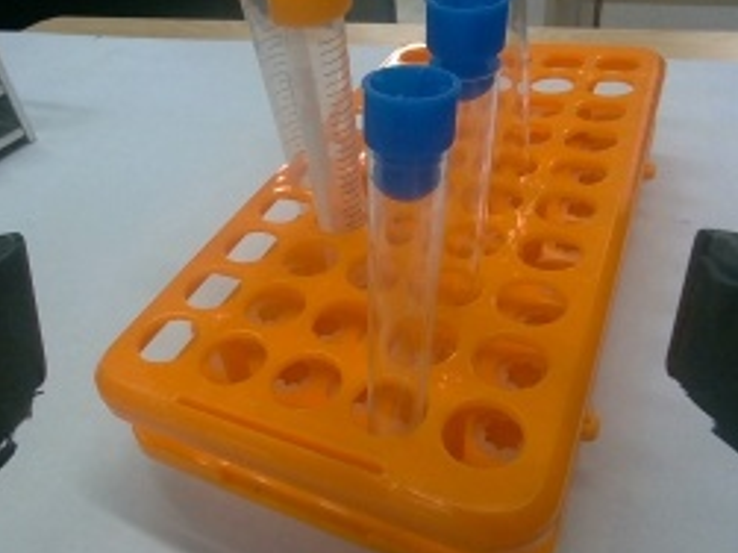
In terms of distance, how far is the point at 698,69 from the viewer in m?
0.374

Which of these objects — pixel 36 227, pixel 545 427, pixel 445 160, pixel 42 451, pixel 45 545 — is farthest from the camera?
pixel 36 227

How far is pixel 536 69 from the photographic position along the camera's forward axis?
0.945 ft

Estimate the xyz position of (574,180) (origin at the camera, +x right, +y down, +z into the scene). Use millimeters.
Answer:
(67, -32, 217)

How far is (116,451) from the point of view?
0.208 meters

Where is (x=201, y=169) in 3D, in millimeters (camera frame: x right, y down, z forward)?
(-94, -60, 350)

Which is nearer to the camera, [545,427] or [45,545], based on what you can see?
[545,427]

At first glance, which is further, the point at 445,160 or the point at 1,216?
the point at 1,216

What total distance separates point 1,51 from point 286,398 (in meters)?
0.580

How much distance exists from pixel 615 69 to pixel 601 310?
0.156m

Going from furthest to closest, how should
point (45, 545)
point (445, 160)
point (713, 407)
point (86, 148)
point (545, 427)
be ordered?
point (86, 148), point (45, 545), point (545, 427), point (445, 160), point (713, 407)

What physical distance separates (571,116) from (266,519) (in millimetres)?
180

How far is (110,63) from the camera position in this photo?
508 millimetres

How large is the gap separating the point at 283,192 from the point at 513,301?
9.5 centimetres

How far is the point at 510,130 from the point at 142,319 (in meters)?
0.143

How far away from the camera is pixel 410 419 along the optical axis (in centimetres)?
14.7

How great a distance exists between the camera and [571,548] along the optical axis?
0.177m

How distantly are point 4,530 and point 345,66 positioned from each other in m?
0.173

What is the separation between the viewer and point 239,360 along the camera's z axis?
0.174 metres

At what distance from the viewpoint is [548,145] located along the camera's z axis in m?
0.233

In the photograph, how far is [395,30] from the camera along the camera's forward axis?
1.784 ft

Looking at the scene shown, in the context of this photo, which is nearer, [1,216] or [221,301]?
[221,301]

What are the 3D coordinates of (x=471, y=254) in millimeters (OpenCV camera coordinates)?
(27, -6, 173)
